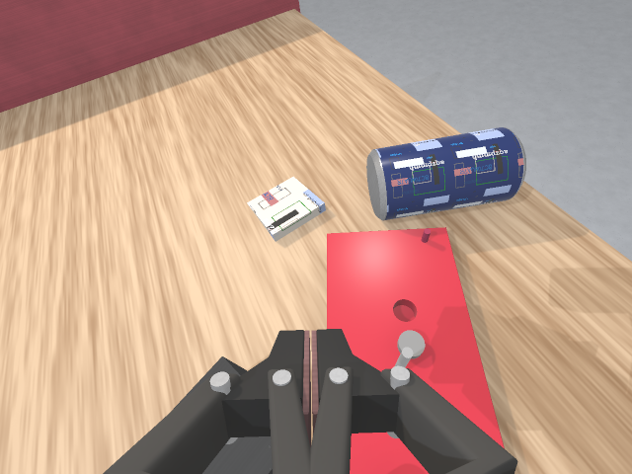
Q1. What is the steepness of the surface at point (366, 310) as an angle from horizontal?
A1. about 0°

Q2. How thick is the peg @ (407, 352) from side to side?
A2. about 0.006 m

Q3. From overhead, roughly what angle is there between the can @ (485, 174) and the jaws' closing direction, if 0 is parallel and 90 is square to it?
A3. about 5°

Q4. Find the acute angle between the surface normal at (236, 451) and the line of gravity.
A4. about 0°

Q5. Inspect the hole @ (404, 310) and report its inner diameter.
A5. about 0.018 m

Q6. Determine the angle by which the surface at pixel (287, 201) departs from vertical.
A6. about 79°

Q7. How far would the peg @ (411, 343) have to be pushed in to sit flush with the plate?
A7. about 0.008 m

